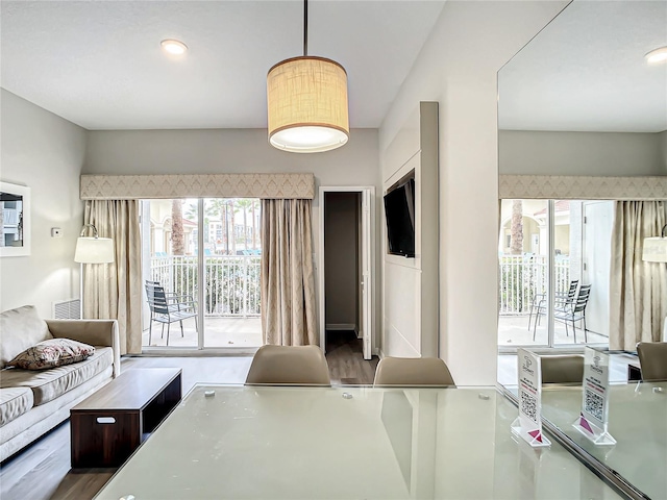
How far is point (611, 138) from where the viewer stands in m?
1.06

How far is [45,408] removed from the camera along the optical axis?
8.45 ft

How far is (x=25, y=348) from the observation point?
10.1 ft

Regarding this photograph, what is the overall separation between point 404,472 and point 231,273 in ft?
14.2

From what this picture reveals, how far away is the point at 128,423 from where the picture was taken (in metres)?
2.26

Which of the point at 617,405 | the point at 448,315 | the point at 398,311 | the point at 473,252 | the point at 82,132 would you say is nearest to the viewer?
the point at 617,405

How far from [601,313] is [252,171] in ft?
13.8

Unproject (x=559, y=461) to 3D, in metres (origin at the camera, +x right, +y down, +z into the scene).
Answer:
(0.67, 0.63, 1.08)

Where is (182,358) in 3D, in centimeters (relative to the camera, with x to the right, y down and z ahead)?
(-191, 138, 459)

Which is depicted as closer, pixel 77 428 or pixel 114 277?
pixel 77 428

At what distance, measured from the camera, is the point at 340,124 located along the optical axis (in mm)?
1414

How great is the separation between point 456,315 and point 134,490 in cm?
184

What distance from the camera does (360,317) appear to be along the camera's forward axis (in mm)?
5816

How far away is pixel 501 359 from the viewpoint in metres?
1.70

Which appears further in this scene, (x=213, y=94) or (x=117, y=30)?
(x=213, y=94)

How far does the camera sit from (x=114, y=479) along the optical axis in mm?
1007

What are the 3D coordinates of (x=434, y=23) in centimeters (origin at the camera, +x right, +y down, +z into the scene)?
(70, -158, 252)

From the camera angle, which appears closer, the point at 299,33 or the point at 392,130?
the point at 299,33

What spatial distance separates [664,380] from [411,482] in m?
0.69

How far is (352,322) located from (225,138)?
3.55 meters

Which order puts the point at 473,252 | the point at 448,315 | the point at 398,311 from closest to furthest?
the point at 473,252 → the point at 448,315 → the point at 398,311

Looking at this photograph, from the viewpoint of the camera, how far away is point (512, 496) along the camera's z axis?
937mm

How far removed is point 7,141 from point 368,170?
3777 millimetres
